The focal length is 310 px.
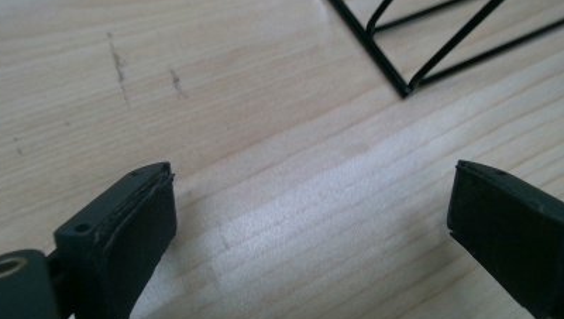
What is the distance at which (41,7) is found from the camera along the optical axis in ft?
0.466

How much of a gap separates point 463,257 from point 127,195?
107 millimetres

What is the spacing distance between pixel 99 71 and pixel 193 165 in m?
0.063

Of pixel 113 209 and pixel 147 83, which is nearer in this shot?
pixel 113 209

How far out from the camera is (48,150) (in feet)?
0.382

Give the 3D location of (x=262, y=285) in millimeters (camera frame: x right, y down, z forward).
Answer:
(-6, 42, 101)

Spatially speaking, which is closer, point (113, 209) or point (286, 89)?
point (113, 209)

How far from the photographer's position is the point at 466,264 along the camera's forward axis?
0.341 feet

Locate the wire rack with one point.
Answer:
(430, 35)

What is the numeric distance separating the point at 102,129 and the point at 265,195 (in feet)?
0.233

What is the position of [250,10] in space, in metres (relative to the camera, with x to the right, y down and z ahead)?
(-0.015, -0.071, 0.145)

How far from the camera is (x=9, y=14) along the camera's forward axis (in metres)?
0.140

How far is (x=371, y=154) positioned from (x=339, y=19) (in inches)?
2.77

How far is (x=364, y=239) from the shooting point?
10.7 cm

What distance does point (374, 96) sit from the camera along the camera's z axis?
13.0cm

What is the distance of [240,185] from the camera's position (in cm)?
11.4

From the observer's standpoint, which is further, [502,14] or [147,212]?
[502,14]

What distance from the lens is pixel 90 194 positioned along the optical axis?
0.363 feet
